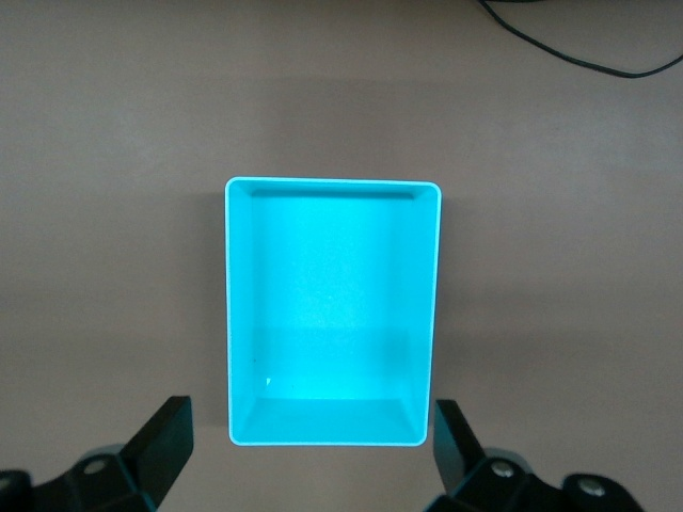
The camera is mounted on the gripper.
distance the surface at (85, 360) and the surface at (663, 325)
I need it in centimeters. -> 82.2 centimeters
The surface at (385, 86) is how far from the surface at (379, 352)? I need it in centimeters. -> 35.9 centimeters
What depth does the camera see the surface at (161, 489) at? I need it in centimeters. -> 12.5 centimeters
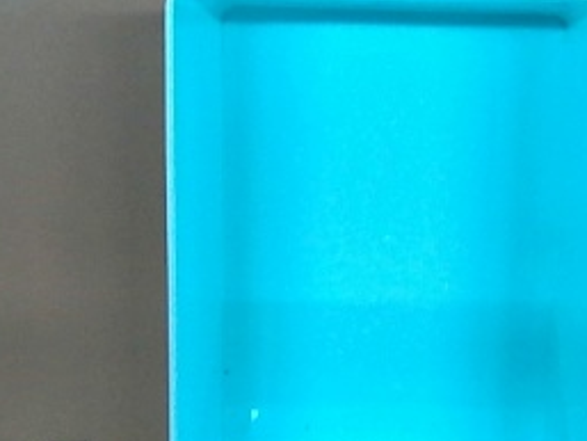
distance the surface at (183, 279) and the surface at (44, 266)
I need it in centimeters. -> 13.8 centimeters
The surface at (346, 113) is how far from the surface at (55, 183)? I need it in centimeters. -> 19.1 centimeters
What depth does the camera see the surface at (183, 279) at? I need it in centimeters. -> 50.5 centimeters
